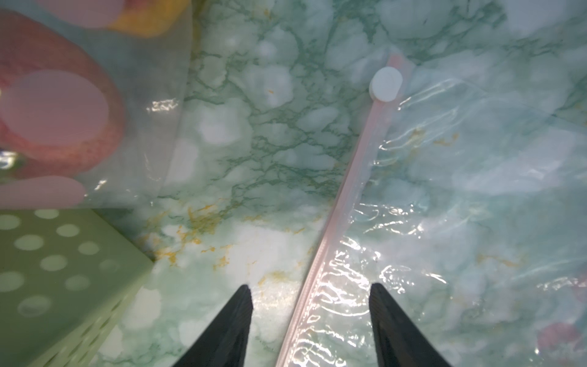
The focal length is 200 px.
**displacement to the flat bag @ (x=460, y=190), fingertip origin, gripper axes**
Right: 0.090 m / up: 0.029 m / forward: 0.043 m.

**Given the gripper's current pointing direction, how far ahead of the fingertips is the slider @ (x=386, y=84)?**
0.061 m.

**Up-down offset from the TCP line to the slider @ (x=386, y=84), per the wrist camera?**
Up: 0.081 m.

